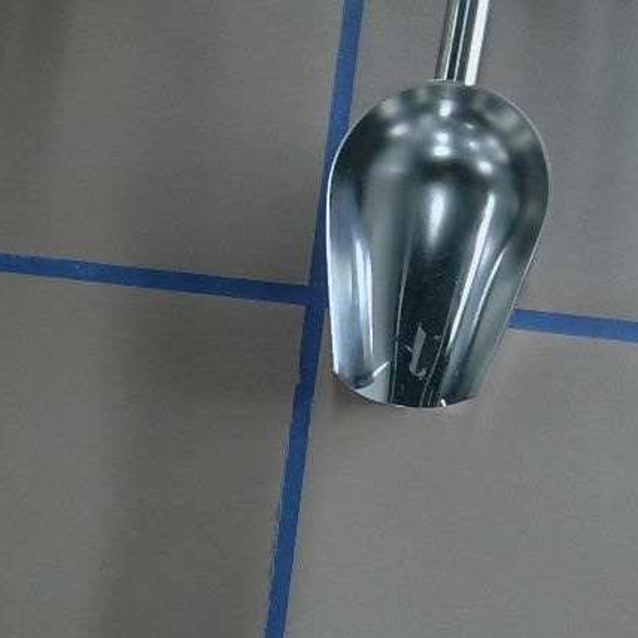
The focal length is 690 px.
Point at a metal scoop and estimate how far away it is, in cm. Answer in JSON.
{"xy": [438, 190], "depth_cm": 31.0}
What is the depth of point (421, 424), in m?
0.34
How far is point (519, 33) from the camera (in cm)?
34.1
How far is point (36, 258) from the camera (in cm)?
36.2
